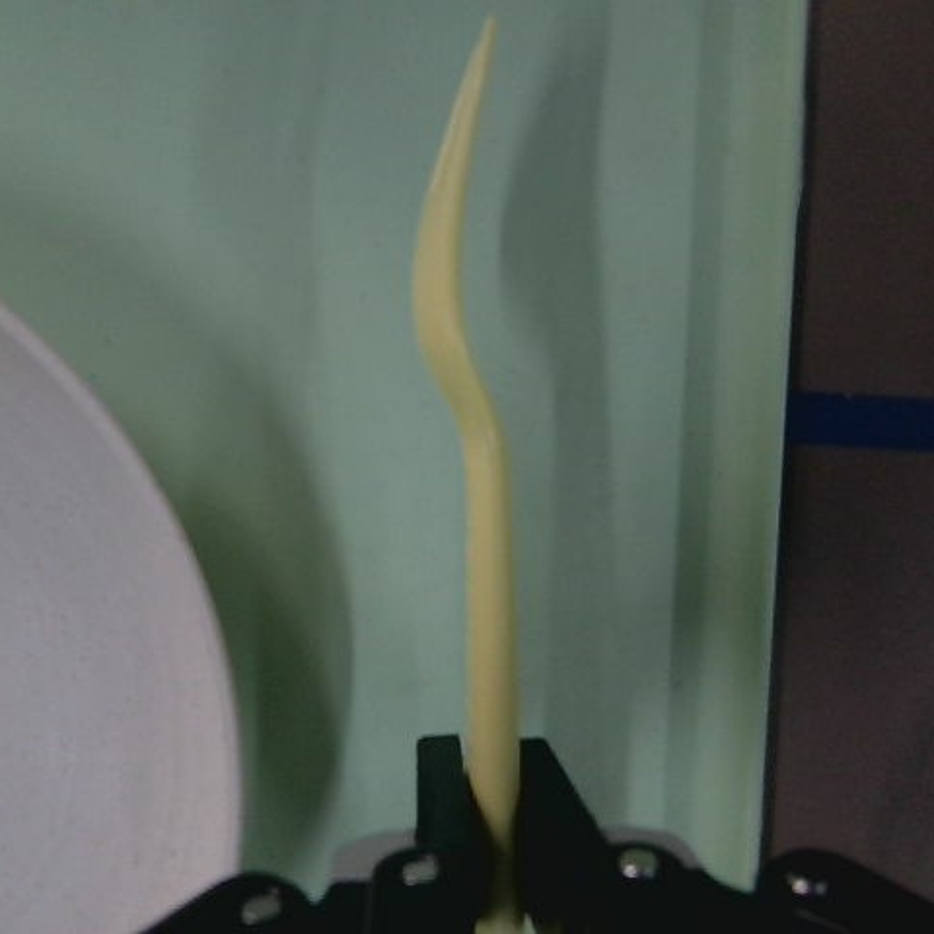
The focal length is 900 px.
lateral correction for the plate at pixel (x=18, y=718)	left
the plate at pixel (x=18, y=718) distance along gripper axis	0.018 metres
